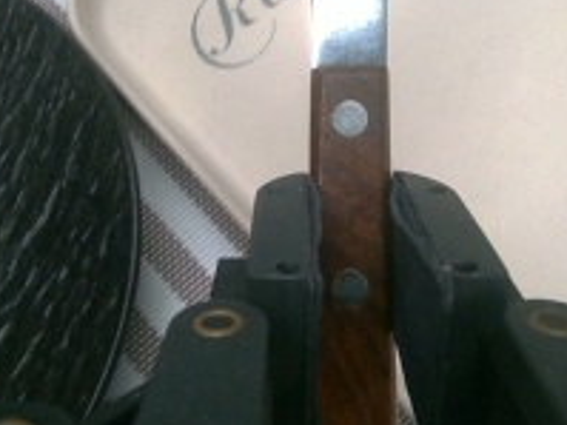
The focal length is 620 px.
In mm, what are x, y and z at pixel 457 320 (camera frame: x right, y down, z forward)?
(21, 13, 74)

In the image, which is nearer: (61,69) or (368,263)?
(368,263)

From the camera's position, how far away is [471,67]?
0.21 metres

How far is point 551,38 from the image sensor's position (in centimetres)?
20.9

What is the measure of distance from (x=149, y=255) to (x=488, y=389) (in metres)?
0.14

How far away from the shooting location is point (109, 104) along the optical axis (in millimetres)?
182

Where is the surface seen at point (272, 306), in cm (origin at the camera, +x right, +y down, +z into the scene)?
(-0.1, 1.1, 7.4)

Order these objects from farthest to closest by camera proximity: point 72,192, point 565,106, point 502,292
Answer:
point 565,106 → point 72,192 → point 502,292

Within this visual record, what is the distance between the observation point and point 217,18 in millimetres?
214

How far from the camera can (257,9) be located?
0.704 feet

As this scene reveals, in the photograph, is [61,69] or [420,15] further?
[420,15]

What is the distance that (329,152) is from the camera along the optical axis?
0.09 meters

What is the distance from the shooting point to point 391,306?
0.298ft

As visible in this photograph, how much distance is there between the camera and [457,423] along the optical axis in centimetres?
7.7

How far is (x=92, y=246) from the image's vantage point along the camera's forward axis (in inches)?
6.83

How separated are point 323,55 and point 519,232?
11.9 cm

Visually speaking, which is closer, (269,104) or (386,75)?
(386,75)

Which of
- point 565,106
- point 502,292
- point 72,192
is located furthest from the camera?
point 565,106

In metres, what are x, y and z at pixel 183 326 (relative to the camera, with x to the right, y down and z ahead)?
(-0.011, 0.013, 0.070)

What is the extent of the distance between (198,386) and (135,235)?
11.3 centimetres

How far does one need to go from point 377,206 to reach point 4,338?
0.418ft

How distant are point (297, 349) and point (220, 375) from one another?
1.5 centimetres

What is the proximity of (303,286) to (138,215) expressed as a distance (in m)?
0.11
